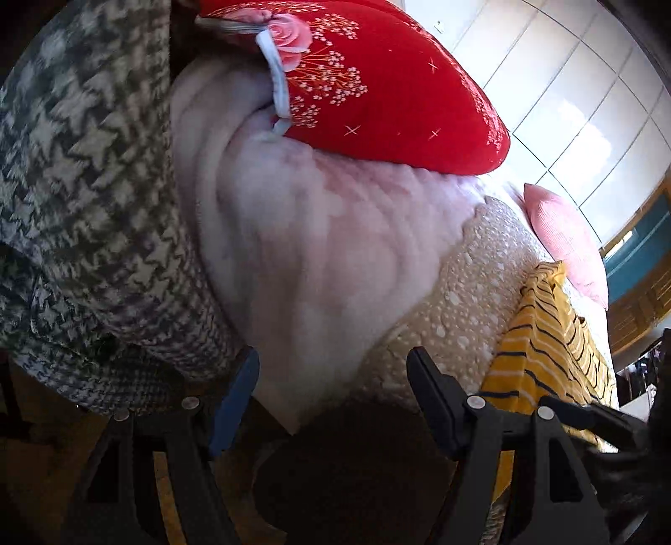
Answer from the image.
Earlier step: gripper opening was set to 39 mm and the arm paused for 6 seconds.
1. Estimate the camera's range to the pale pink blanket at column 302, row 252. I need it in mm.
approximately 197 mm
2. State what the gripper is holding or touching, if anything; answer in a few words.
nothing
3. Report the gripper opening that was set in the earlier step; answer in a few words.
39 mm
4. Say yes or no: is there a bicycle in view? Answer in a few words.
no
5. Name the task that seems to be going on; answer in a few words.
tidying bedding
